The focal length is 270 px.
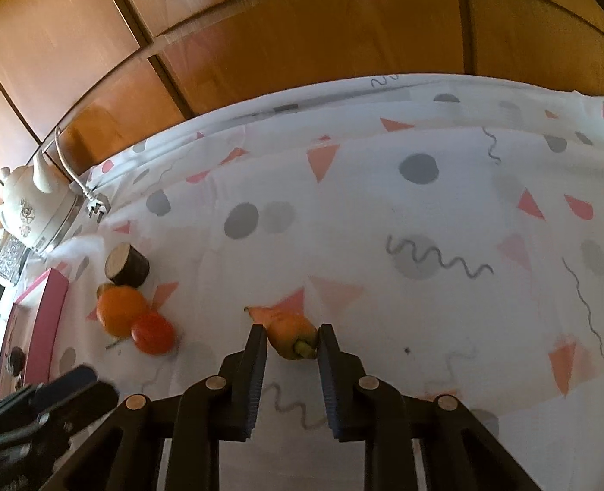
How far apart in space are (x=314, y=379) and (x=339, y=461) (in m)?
0.044

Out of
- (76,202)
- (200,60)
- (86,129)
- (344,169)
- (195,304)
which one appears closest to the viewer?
(195,304)

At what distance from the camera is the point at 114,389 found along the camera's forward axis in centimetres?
10.2

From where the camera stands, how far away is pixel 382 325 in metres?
0.128

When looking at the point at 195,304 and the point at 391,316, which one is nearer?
the point at 391,316

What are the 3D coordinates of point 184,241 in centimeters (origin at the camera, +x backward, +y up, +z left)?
(-20.6, 0.4, 9.7)

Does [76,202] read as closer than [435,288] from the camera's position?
No

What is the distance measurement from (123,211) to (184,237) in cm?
11.6

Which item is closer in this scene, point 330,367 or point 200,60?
point 330,367

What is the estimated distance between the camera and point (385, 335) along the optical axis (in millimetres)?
124

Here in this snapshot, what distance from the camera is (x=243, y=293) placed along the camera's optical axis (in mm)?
162

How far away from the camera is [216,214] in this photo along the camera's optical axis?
213 millimetres

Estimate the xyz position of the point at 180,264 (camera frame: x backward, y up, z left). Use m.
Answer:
(-0.192, -0.014, 0.094)

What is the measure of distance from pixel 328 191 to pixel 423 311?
108mm

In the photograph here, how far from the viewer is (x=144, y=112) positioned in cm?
31.5

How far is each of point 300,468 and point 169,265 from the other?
0.173m

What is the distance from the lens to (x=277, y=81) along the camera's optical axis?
28.6cm

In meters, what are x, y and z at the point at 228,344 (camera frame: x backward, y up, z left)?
(-0.143, -0.057, 0.043)

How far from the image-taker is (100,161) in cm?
38.2

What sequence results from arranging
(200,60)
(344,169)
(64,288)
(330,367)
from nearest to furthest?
1. (330,367)
2. (344,169)
3. (64,288)
4. (200,60)

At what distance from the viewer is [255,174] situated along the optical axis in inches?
8.01

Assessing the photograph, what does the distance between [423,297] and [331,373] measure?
73 mm

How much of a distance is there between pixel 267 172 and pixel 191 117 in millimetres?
225
